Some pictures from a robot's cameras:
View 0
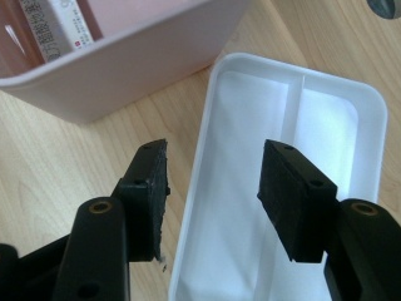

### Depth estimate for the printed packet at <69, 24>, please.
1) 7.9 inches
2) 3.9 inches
1) 7.9 inches

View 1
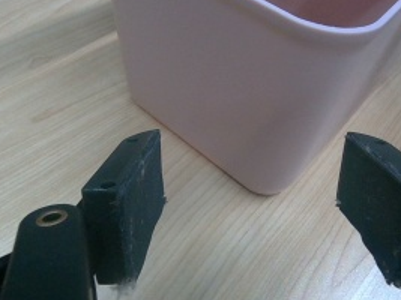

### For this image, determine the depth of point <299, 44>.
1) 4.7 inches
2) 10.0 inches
1) 4.7 inches

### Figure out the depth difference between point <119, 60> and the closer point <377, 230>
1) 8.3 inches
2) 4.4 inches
1) 8.3 inches

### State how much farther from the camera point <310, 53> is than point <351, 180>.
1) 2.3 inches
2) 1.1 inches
2) 1.1 inches

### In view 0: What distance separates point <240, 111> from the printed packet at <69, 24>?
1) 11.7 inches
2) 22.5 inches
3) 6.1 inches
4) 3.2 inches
3) 6.1 inches

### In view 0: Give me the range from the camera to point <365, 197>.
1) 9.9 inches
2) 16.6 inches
1) 9.9 inches

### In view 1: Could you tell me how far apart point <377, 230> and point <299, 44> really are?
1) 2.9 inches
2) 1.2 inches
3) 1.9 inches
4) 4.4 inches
1) 2.9 inches

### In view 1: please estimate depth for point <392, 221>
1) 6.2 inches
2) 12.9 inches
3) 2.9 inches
3) 2.9 inches

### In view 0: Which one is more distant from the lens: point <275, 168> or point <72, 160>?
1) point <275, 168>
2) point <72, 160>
2) point <72, 160>

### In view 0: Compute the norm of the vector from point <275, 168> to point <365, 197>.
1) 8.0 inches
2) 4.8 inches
1) 8.0 inches

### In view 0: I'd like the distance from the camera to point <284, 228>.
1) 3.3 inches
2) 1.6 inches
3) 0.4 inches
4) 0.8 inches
1) 3.3 inches

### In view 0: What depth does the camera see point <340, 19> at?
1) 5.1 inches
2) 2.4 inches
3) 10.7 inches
3) 10.7 inches

